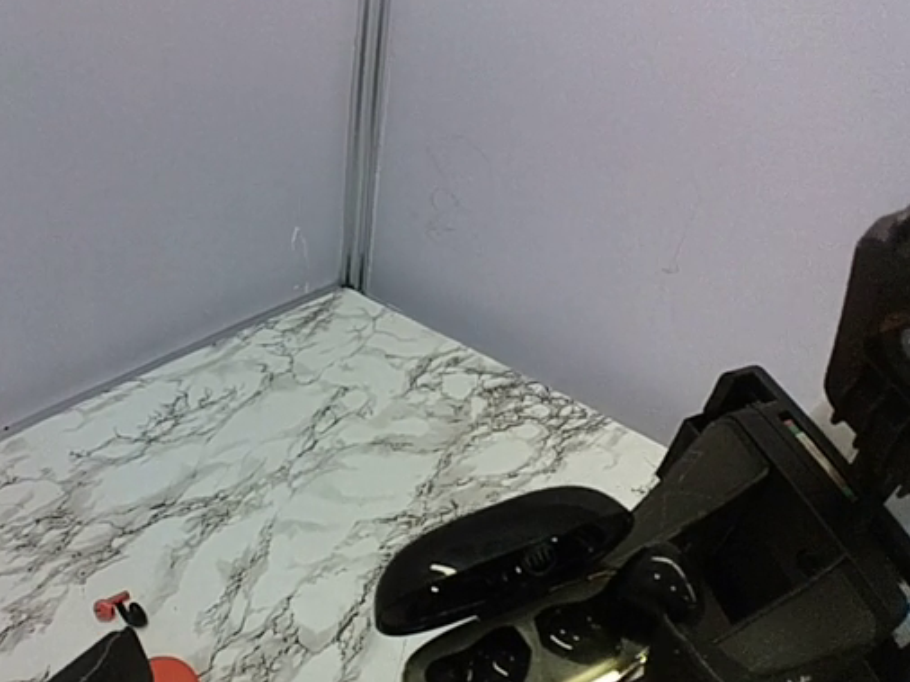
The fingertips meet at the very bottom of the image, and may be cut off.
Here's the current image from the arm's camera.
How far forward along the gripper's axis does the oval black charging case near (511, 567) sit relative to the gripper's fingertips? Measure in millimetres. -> 21 millimetres
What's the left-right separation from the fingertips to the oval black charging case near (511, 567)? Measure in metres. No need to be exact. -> 0.02 metres right
